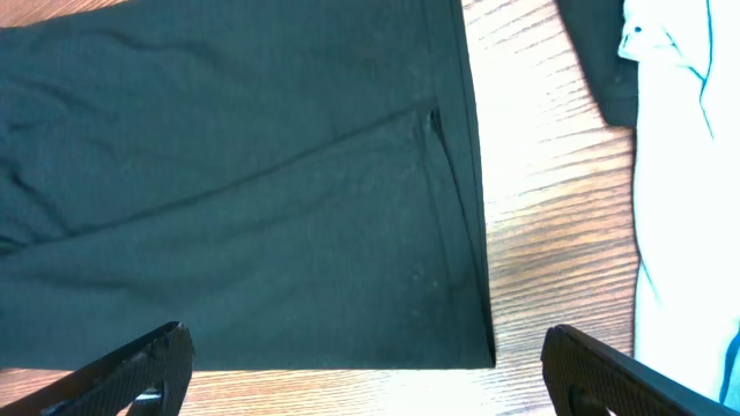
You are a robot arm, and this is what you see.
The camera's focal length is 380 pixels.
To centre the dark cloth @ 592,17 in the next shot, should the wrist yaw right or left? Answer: right
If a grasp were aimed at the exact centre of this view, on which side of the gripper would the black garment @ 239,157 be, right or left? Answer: left
